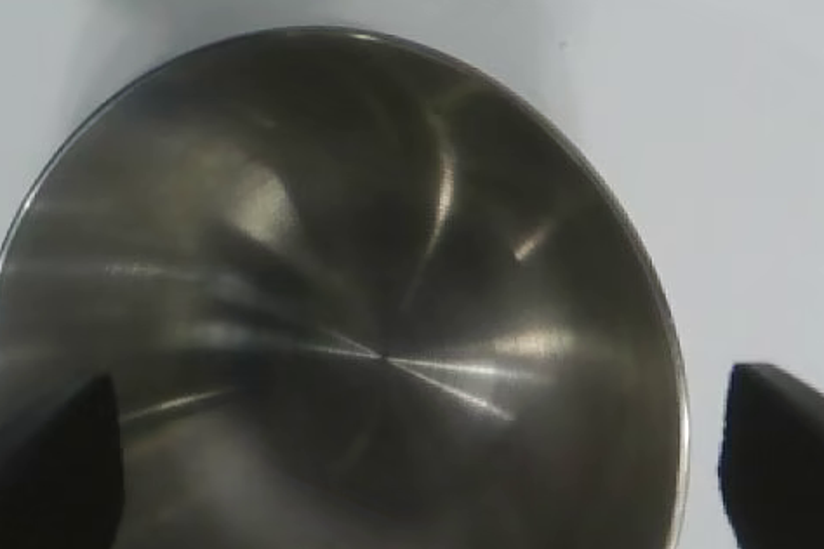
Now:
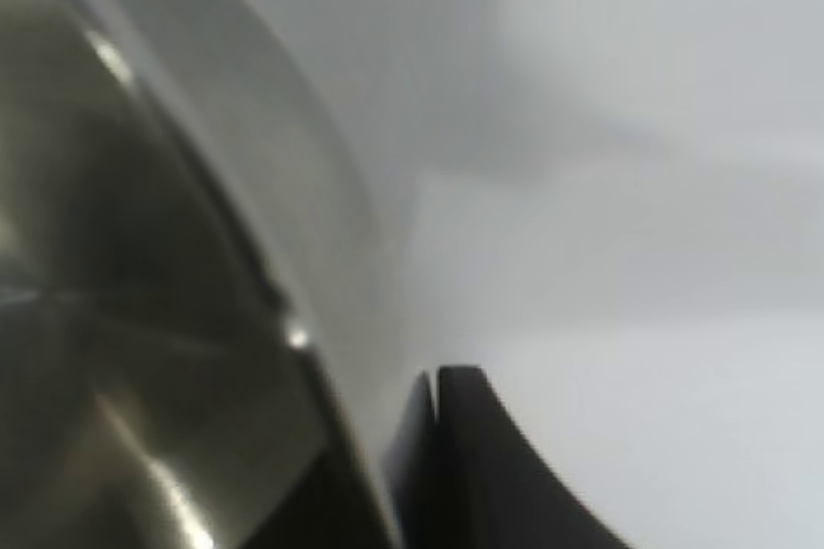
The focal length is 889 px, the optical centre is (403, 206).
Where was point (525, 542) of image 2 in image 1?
on the gripper
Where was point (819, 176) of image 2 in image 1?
[711, 286]
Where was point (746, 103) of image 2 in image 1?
[670, 244]
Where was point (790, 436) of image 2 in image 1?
[701, 441]
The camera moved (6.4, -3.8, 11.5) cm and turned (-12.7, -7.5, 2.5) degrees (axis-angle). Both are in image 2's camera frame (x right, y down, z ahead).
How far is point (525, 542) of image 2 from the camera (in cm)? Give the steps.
Match in image 1: it moves with the camera, so can't triangulate
Depth ≈ 7.7 cm
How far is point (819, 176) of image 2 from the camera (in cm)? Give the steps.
Match in image 1: (711, 286)
Lens distortion: small
Without the rotation = (711, 286) rotated by (12.7, 7.5, -2.5) degrees = (850, 70)
Disparity in y = 70 - 176 = -106 px
Pixels from centre = 70 - 206 = -136 px
Depth = (focal length × move down - pixels from centre × move ahead) / disparity = (889 × (-3.8) - (-136) × 11.5) / (-106) = (-3378.2 - (-1564)) / (-106) = -1814.2 / (-106) = 17.1 cm
